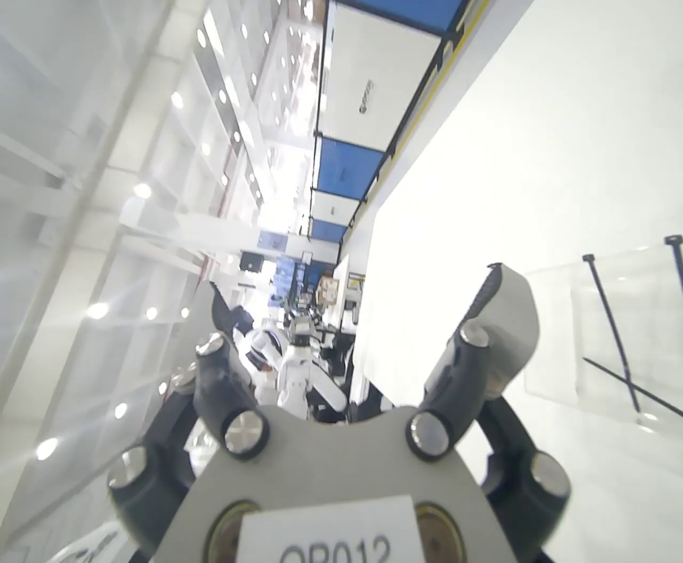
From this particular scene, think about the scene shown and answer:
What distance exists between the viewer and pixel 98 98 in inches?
111.90

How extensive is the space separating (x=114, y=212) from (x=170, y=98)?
1757 mm

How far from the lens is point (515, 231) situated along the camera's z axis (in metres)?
0.271

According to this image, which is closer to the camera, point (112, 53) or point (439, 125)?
point (439, 125)

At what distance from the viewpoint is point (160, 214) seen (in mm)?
3895

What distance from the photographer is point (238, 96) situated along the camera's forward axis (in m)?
4.439

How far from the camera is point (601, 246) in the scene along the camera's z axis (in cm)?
18.7

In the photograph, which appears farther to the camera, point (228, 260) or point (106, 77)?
point (228, 260)

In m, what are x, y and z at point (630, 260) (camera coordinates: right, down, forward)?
(0.197, -0.004, 0.167)

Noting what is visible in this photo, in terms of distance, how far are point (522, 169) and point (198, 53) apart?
5.348 meters

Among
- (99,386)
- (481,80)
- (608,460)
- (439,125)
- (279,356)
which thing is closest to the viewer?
(608,460)

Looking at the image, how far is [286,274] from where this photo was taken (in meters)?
5.010

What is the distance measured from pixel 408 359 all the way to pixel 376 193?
11.647ft

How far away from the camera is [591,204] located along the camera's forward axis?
19.9 centimetres

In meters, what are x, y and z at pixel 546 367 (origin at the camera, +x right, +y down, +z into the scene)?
(0.173, 0.086, 0.208)

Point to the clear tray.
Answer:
(556, 330)

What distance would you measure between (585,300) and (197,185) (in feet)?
18.464

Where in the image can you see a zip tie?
[609, 314]

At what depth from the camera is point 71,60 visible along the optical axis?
246.4cm
